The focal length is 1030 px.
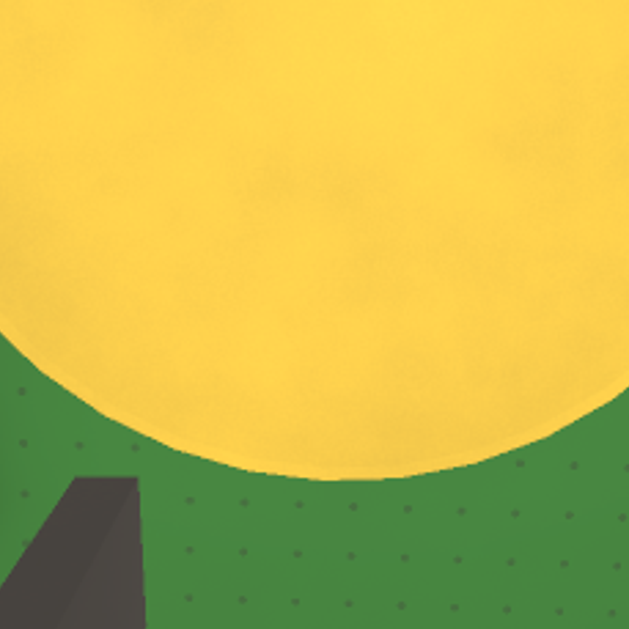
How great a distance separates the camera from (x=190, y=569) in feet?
0.93

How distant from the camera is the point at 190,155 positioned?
0.799ft

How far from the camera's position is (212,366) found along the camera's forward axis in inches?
9.46

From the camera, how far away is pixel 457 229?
0.804 ft

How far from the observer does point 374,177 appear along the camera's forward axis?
0.24 metres

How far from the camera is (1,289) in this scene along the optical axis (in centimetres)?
22.4
